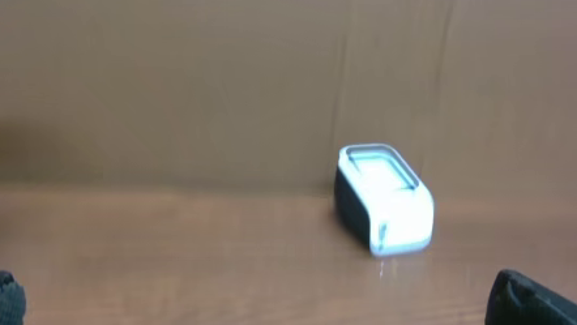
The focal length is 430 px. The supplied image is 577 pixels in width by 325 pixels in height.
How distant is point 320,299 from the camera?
433mm

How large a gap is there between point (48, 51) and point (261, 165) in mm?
348

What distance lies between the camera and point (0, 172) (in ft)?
2.002

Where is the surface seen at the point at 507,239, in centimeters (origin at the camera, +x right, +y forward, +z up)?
(28.0, 58.1, -9.9)

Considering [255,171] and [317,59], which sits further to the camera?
[255,171]

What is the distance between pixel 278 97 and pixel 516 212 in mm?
388

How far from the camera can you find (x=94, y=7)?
1.791 ft

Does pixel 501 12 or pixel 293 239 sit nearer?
pixel 293 239

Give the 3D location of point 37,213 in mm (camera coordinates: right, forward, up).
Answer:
(-332, 531, -68)

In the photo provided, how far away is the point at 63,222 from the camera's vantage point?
0.516 meters

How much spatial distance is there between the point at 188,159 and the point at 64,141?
0.188m

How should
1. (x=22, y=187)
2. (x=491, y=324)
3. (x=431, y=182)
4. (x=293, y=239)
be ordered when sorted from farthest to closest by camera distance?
(x=431, y=182), (x=22, y=187), (x=293, y=239), (x=491, y=324)

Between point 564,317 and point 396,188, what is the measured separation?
466 mm

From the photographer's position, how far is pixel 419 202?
52.8 cm

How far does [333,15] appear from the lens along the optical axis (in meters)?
0.587

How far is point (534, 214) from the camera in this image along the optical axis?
0.655 metres

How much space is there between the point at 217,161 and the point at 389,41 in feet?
1.001

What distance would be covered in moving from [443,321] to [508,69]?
0.403m

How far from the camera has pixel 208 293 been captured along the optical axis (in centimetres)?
42.2

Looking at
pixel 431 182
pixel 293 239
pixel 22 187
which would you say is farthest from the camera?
pixel 431 182

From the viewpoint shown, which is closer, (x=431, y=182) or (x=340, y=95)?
(x=340, y=95)

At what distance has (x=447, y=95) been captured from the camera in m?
0.649

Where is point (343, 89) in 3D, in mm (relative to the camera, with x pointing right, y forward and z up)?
(79, 626, 107)
